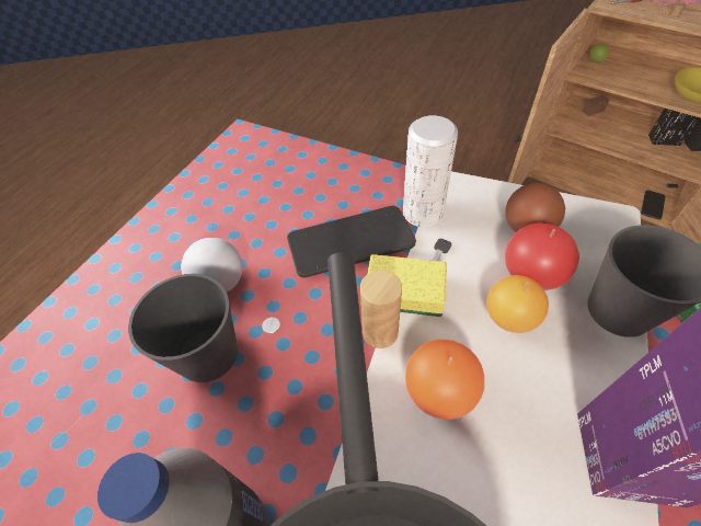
1. From where the camera sits, does the bottle near (176, 492) lie nearer than the phone near (352, 238)? Format: JSON
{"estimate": true}
2. Distance of the cup near (186, 327) relative to the cylinder near (380, 308), in centimetres? Roughly is fine. Format: JSON
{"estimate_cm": 22}
3. Tell me if the cup near (186, 327) is nearer to the camera than 20 centimeters. Format: JSON
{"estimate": false}
4. How far is the cylinder near (380, 308) from me, looking through this camera, in centimetres? Roughly is fine. Format: JSON
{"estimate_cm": 38}
5. Is the spot at pixel (613, 36) in excess of 100 centimeters from the lens? Format: JSON
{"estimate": true}
6. Find the real distance, not the image one, between the phone near (352, 238) and the spot at pixel (613, 36). I need it in centimetres. Roughly is fine. Format: JSON
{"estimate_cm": 168}
